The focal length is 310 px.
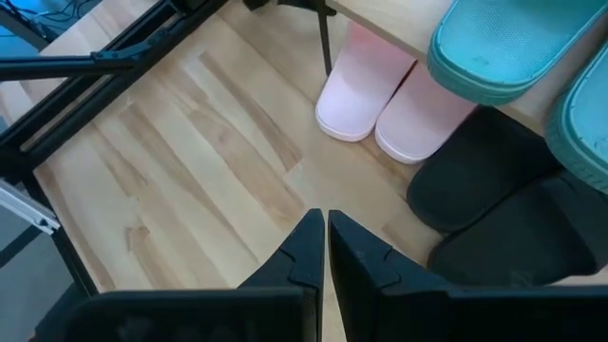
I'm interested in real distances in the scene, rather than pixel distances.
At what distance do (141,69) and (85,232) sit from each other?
0.25 meters

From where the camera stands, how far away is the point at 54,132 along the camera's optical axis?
0.46 meters

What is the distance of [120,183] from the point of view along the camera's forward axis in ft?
1.42

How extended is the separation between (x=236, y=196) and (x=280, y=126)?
0.11 m

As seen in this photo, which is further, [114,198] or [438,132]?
[114,198]

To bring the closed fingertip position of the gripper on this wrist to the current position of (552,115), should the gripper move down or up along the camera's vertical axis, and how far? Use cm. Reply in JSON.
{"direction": "up", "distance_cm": 5.5}

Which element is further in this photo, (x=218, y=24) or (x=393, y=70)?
(x=218, y=24)

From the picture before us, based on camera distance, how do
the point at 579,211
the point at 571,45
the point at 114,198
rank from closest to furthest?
1. the point at 571,45
2. the point at 579,211
3. the point at 114,198

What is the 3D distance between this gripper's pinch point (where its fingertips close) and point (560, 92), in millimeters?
208

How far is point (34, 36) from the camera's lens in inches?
41.80

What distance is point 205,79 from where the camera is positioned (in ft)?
1.49

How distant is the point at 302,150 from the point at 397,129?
11.9 cm

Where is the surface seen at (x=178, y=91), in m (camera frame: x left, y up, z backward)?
(0.185, 0.117, -0.456)

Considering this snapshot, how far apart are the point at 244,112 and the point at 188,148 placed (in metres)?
0.09

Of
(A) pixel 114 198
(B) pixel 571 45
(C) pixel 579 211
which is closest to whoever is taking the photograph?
(B) pixel 571 45

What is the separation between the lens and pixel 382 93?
377 millimetres

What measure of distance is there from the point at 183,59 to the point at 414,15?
353mm

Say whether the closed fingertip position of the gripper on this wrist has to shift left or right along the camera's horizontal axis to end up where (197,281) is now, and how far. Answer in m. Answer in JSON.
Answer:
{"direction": "left", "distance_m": 0.140}

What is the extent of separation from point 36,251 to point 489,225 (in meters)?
0.58

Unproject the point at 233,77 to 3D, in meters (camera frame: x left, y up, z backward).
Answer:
(0.101, 0.135, -0.446)

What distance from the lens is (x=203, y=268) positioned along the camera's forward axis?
1.241 ft

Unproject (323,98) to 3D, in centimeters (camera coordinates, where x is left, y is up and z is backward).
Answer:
(-2.7, 9.3, -39.6)

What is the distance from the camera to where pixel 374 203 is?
0.36 metres

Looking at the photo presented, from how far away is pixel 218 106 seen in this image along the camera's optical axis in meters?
0.44

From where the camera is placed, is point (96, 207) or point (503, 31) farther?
point (96, 207)

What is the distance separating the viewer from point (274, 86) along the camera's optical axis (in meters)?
0.43

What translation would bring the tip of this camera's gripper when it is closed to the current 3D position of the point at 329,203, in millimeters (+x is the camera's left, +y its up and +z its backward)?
(-21, -21, -264)
